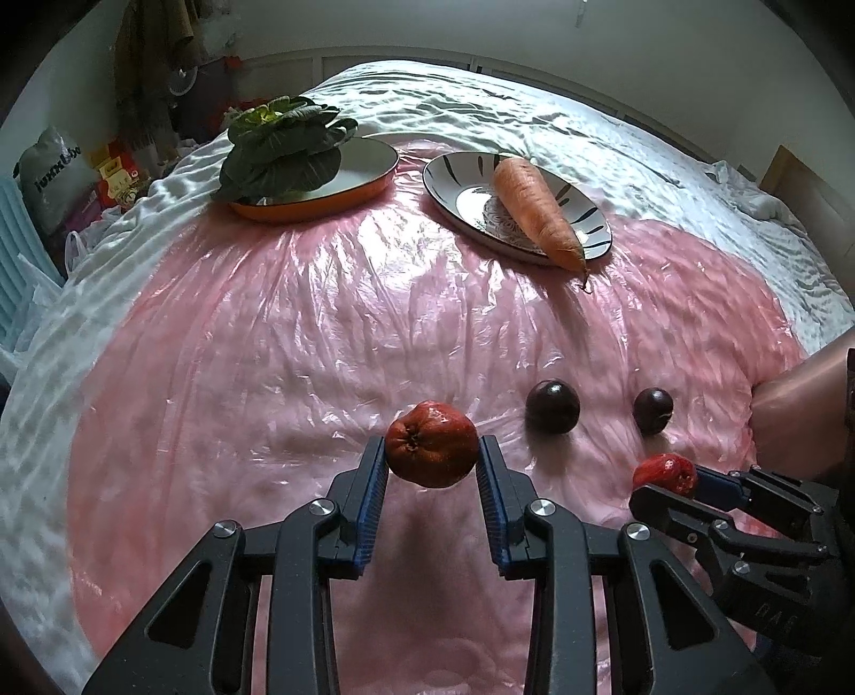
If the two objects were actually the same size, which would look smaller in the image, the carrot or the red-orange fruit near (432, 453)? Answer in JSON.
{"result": "the carrot"}

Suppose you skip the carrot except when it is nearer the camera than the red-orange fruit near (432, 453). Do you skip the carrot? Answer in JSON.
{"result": "yes"}

